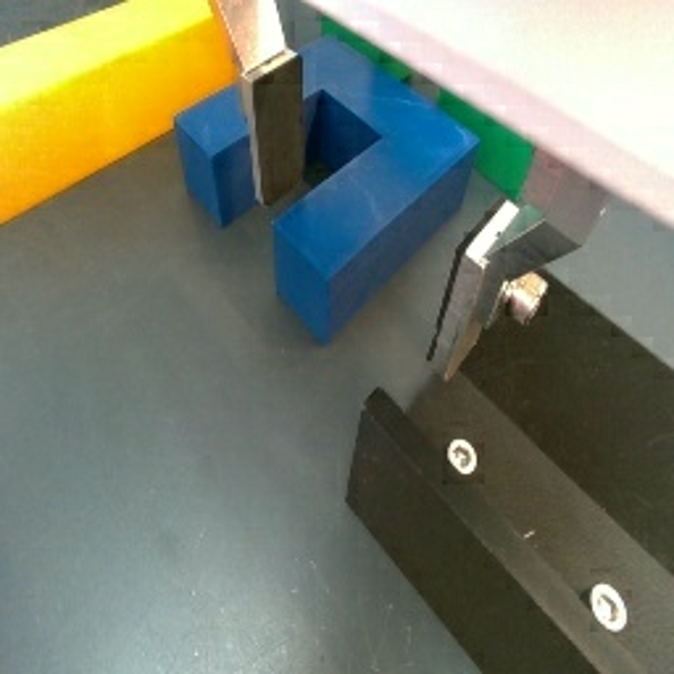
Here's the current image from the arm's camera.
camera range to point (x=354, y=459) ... 11.8 cm
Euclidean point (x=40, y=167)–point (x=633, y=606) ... 26.3 cm
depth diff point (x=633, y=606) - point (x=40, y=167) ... -6.6 cm
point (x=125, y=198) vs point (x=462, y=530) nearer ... Point (x=462, y=530)
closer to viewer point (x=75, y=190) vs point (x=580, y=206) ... Point (x=580, y=206)
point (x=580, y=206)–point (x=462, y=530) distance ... 6.0 cm
